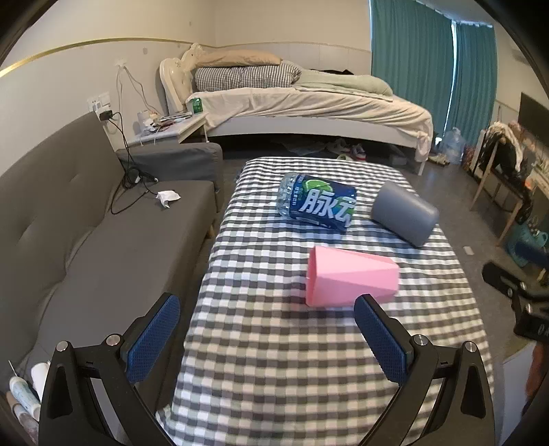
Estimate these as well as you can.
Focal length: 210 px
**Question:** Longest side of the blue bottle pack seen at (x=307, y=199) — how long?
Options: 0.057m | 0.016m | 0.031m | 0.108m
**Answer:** 0.108m

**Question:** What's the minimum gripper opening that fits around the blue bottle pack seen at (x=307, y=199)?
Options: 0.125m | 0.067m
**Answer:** 0.067m

